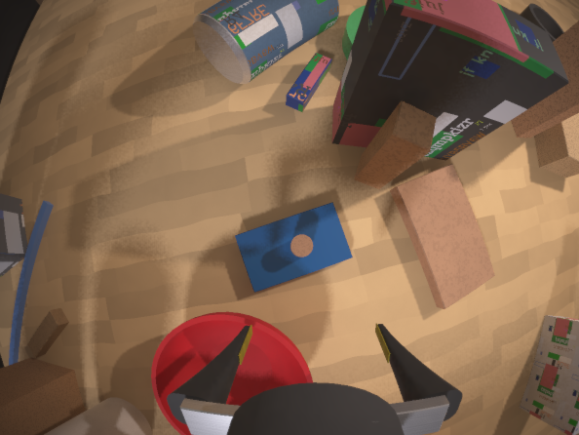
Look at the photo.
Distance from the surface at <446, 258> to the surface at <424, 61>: 151 mm
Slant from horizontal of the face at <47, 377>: 89°
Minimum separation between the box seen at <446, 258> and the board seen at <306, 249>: 51 mm
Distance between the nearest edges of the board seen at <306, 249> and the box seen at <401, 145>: 28 mm
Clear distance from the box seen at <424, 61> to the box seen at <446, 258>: 8 mm
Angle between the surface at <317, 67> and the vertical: 89°
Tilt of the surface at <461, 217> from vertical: 90°
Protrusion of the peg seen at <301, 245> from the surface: 17 mm
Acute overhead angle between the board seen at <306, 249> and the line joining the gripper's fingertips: 19°
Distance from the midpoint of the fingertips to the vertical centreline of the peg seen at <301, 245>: 51 mm
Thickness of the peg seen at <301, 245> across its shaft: 15 mm
